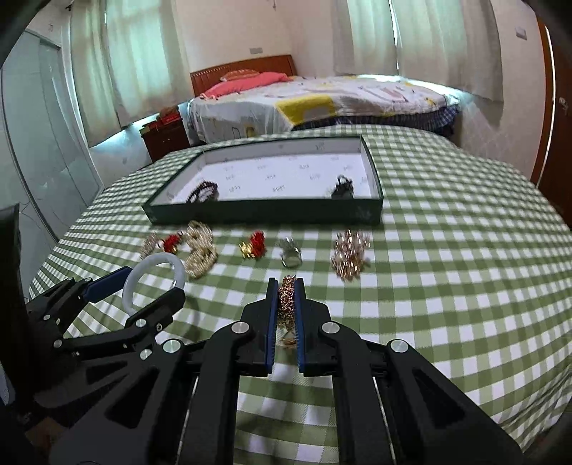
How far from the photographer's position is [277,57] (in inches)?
87.94

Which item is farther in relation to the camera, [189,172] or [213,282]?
[189,172]

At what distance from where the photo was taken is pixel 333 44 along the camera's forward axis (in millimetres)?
1619

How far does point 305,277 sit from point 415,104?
1194mm

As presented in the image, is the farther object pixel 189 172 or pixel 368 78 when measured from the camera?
pixel 368 78

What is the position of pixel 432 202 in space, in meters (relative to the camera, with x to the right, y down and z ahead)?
(0.196, -0.038, 0.247)

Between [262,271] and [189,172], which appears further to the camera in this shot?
[189,172]

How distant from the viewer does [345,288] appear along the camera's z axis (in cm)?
17.9

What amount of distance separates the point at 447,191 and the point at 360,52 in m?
1.972

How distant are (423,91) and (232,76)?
1.883 meters

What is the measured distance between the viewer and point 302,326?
78mm

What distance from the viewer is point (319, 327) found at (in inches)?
3.00

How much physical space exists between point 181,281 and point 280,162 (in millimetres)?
291

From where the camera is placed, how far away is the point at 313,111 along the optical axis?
25.73 inches

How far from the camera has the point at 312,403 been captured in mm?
111

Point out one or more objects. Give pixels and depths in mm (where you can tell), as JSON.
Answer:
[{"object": "bed", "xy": [322, 103], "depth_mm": 651}, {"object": "gold chain necklace", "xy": [287, 300]}]

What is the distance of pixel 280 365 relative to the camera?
137 millimetres

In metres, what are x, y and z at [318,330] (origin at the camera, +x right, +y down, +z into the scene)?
(0.012, 0.037, 0.075)
